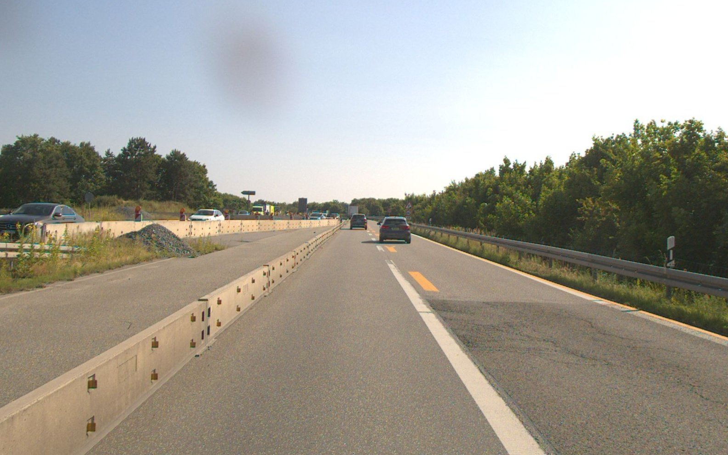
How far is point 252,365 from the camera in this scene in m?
7.45

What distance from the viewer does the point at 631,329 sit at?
10817mm

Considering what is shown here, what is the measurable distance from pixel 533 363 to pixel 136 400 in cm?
411

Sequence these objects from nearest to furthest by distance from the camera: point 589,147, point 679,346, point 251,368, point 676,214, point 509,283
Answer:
point 251,368 → point 679,346 → point 509,283 → point 676,214 → point 589,147

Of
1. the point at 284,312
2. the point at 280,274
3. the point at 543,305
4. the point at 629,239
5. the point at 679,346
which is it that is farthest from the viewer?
the point at 629,239

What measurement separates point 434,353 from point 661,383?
7.72 ft

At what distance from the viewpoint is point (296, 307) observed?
12.2 metres

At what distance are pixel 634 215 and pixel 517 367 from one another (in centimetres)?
2150

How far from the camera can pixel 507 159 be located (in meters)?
62.9

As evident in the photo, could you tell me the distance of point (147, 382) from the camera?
6018 mm

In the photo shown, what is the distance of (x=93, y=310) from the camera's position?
11.4 m

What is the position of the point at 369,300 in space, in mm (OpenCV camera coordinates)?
(97, 1245, 13323)

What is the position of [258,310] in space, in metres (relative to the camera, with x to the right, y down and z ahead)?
(-1.65, 1.24, 11.70)

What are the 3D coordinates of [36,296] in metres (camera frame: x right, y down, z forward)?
(-5.76, 1.15, 13.24)

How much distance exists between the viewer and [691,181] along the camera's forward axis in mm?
22201

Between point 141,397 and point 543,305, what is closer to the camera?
point 141,397

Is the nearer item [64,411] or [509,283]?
[64,411]

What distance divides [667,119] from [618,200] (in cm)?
344

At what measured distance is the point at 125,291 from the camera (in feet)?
46.5

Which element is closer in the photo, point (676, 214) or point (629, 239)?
point (676, 214)

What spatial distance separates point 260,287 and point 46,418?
30.0 ft

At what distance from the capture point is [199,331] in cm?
795

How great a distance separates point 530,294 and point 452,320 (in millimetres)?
4998
